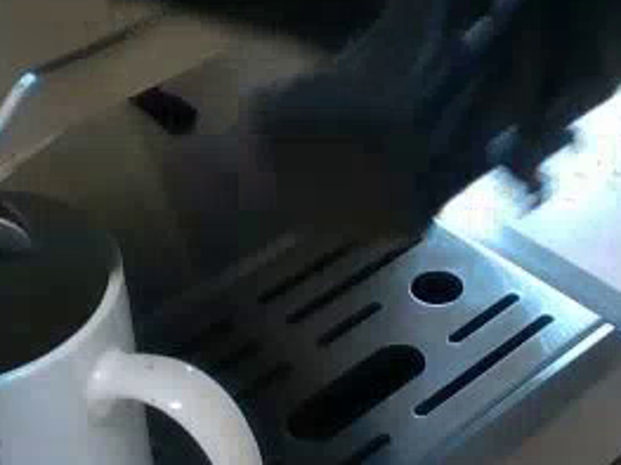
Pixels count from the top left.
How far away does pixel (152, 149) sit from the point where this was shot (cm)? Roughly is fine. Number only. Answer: 46
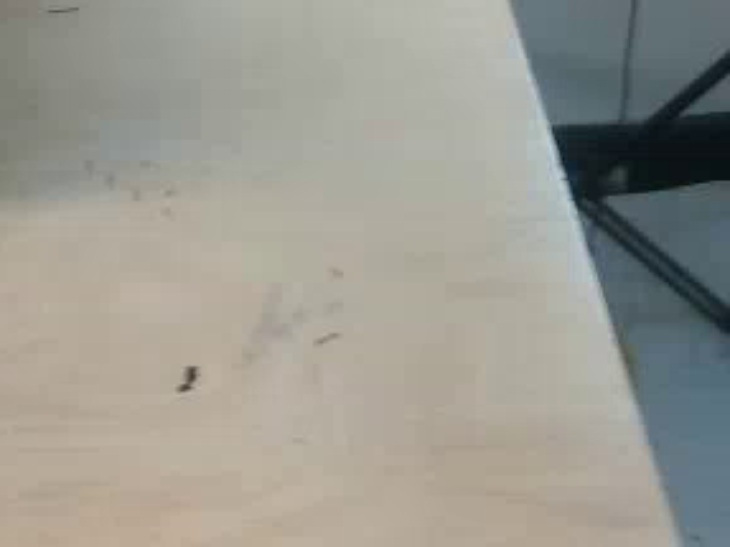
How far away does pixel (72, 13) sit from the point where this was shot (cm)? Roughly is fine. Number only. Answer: 77
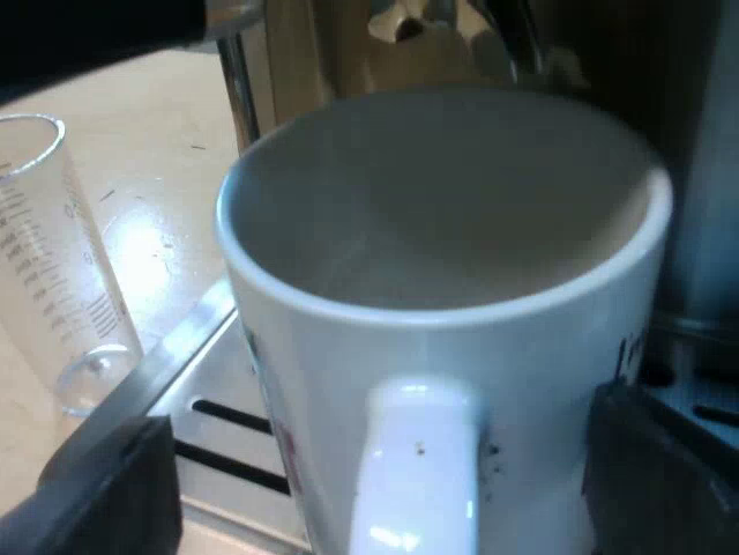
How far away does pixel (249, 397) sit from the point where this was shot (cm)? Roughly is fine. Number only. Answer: 22
